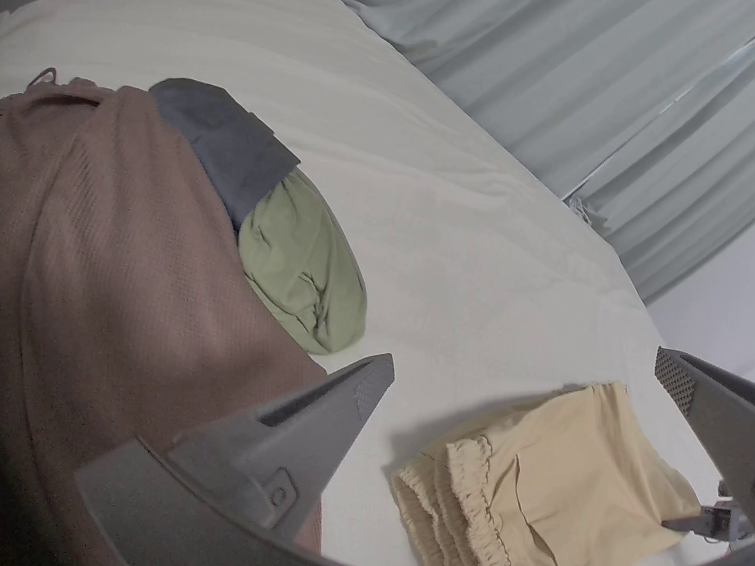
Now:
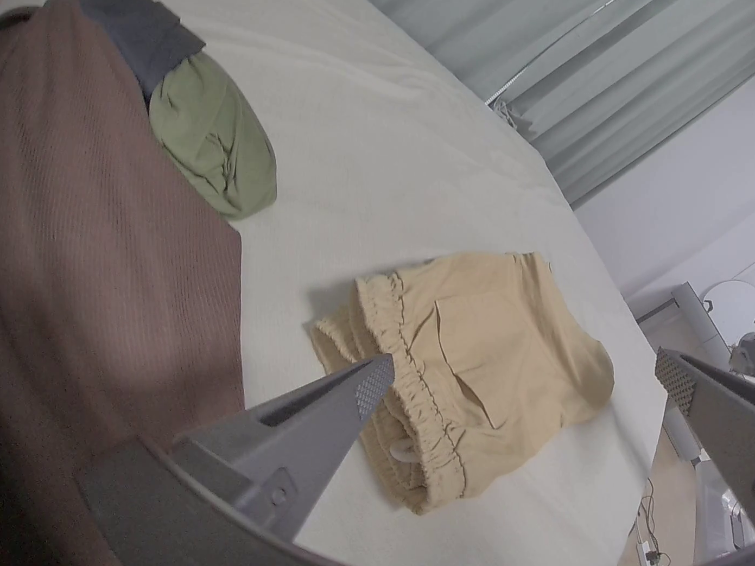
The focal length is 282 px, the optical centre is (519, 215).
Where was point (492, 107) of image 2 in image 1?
[568, 203]
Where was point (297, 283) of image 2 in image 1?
[380, 424]
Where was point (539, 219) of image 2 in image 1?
[616, 329]
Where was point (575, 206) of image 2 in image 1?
[651, 301]
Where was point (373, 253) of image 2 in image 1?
[455, 391]
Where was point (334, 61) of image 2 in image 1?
[424, 172]
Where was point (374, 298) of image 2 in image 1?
[462, 464]
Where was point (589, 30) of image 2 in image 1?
[662, 125]
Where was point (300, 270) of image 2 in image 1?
[384, 412]
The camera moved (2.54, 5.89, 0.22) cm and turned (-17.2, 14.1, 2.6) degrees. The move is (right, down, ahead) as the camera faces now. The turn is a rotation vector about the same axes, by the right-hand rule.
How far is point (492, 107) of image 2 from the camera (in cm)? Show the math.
In image 1: (568, 203)
Lens distortion: small
Corrected for the turn = (568, 203) rotated by (17.2, -14.1, -2.6) degrees = (496, 114)
Parallax in y = 114 - 107 = 7 px, too small to triangulate
Estimated depth: about 140.7 cm
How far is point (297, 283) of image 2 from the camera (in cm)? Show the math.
In image 1: (380, 424)
Lens distortion: too large to triangulate
Estimated depth: about 17.1 cm
